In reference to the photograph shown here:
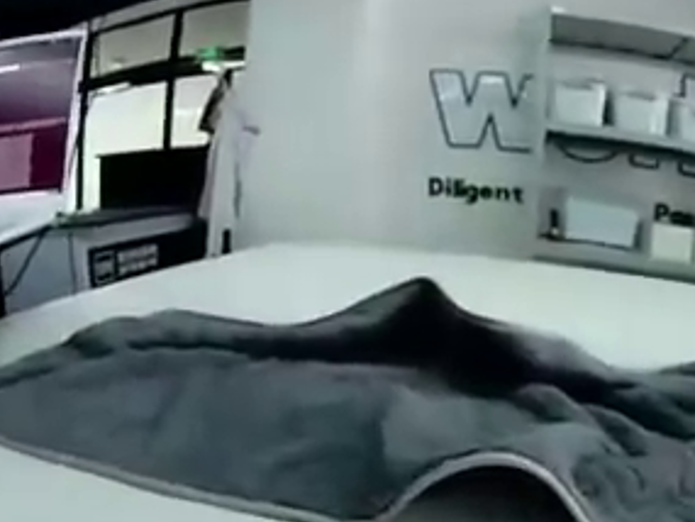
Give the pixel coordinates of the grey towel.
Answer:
[398, 413]

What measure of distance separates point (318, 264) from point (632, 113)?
199.2 centimetres

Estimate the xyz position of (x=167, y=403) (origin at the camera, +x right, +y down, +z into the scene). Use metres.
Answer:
(-0.127, 0.095, 0.333)

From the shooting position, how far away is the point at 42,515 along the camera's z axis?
0.208m

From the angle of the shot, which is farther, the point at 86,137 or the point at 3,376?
the point at 86,137

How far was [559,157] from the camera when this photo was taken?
2.678m

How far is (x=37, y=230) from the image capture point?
49.0cm

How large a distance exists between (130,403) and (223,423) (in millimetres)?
76

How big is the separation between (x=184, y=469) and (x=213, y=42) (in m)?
4.122

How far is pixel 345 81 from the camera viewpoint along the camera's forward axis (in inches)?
111.87

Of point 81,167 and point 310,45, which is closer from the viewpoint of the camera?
point 310,45

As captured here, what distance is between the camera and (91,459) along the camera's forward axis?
0.257 meters

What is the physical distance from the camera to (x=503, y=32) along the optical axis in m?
2.713

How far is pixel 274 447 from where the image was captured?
0.282 metres

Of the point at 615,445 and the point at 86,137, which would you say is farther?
the point at 86,137

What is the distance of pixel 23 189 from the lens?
58.7cm

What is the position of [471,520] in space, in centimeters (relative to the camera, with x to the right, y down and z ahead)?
(6.0, 12.6, 22.4)

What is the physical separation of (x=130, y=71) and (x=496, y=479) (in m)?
4.672
